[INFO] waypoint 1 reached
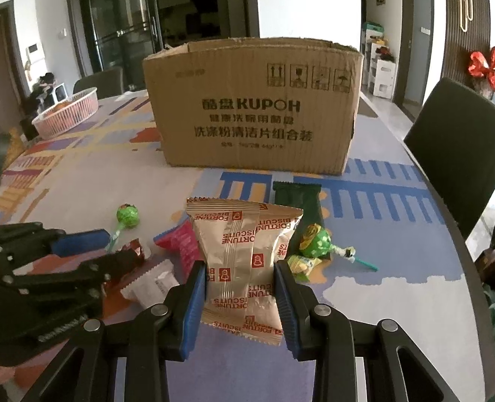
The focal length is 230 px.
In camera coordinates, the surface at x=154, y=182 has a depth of twenty-eight centimetres.
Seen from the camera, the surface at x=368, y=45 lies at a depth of two hundred seventy-two centimetres.
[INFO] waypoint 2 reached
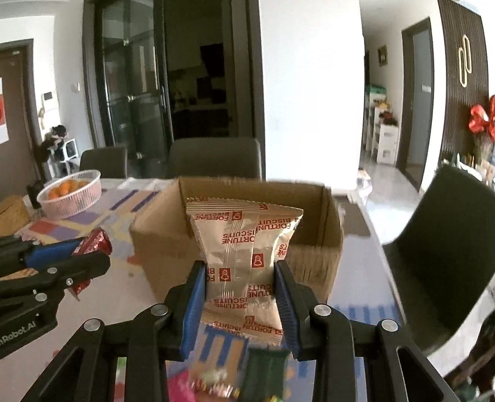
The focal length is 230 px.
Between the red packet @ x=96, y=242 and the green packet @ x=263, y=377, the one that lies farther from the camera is the green packet.
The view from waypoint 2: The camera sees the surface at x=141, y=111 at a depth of one hundred sixty-three centimetres.
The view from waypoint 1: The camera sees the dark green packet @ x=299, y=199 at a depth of twenty-two centimetres.
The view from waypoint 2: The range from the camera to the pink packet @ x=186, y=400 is sixteen centimetres.
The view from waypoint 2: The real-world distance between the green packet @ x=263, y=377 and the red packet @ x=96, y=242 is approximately twenty-two centimetres.
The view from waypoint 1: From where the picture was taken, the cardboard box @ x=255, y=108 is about twenty-two centimetres away.
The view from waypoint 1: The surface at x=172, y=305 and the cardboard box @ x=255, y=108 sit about twenty centimetres from each other.
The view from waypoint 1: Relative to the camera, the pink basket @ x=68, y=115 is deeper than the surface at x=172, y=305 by forty-one centimetres.
